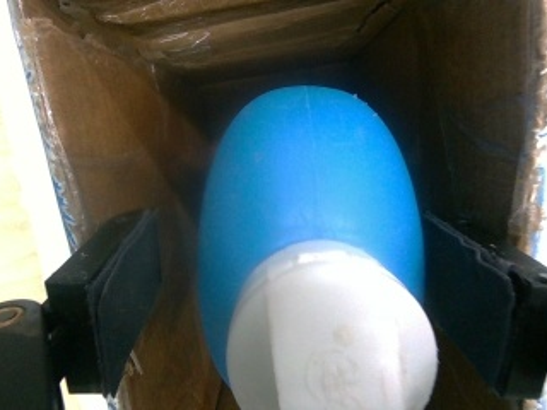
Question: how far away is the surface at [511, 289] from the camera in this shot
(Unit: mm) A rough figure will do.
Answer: 66

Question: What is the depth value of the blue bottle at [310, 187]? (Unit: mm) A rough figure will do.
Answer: 70

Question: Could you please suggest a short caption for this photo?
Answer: Blue bottle in a cardboard box

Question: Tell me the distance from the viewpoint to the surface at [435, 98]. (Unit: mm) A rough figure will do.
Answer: 111

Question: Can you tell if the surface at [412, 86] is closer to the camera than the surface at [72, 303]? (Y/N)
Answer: N

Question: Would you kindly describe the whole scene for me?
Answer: A rounded blue bottle with a white cap sits inside an open brown cardboard box, with the cap toward the camera. Dark gripper fingers reach in from the left and right sides. Clear tape shines on parts of the cardboard, and a pale surface shows at the left edge.

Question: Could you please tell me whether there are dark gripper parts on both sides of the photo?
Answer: Yes, dark gripper parts are visible on both the left and right sides.

